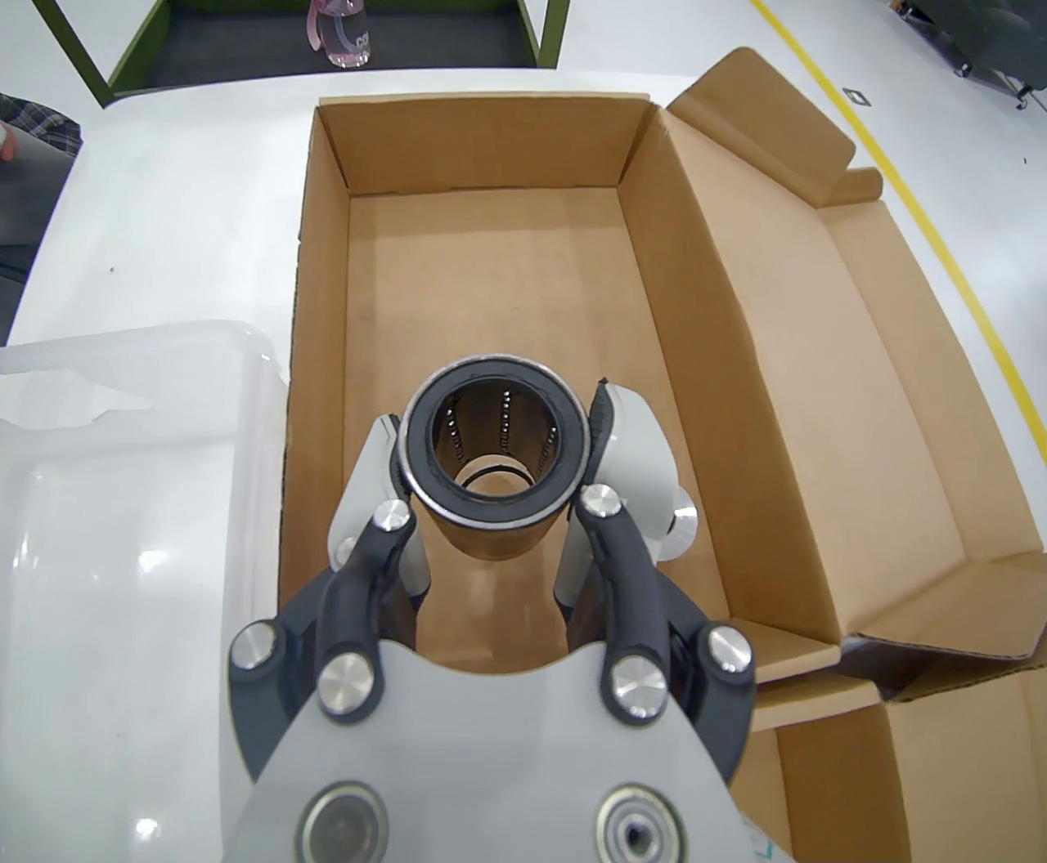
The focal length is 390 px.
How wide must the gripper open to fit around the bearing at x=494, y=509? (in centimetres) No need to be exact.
approx. 5 centimetres
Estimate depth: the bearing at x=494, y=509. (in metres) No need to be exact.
approx. 0.10 metres
